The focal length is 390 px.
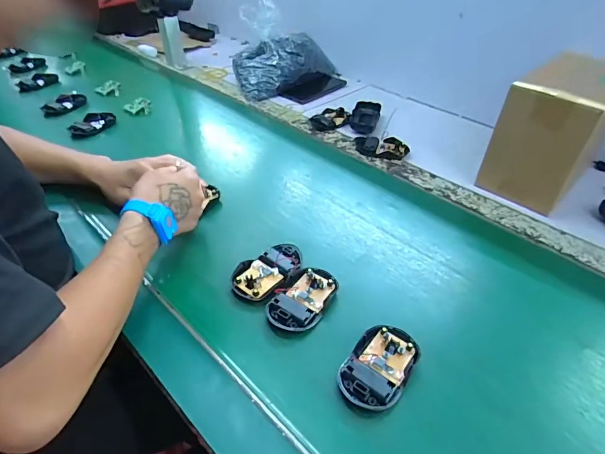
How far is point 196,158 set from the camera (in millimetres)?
725

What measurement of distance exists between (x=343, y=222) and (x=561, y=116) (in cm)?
31.3

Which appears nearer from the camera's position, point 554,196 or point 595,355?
point 595,355

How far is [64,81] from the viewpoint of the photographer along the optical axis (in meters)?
1.00

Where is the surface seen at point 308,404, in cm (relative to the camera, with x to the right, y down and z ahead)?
(0.6, 18.5, 41.0)

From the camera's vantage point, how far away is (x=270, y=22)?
0.93 meters

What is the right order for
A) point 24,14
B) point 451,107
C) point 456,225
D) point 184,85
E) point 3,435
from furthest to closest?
1. point 451,107
2. point 184,85
3. point 456,225
4. point 24,14
5. point 3,435

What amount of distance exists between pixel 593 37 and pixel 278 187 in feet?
2.80

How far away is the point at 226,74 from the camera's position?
1.01 m

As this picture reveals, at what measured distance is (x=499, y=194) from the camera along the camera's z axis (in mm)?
607

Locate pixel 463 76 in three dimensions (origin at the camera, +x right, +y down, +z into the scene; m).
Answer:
(0.427, -0.399, 1.046)

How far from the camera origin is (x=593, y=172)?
0.68m

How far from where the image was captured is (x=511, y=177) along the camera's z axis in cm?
58.6

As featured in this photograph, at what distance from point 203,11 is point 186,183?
1085 mm

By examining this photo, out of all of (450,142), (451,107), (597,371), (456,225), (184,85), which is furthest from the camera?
(451,107)

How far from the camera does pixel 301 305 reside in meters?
0.44

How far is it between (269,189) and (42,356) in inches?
15.53

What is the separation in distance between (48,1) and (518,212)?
0.62 metres

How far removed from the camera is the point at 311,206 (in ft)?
1.99

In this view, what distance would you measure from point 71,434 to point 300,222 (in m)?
0.46

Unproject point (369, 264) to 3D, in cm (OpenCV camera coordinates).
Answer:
(8.8, 4.9, 52.2)

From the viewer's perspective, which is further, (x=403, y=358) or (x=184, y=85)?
(x=184, y=85)

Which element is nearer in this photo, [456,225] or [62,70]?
[456,225]
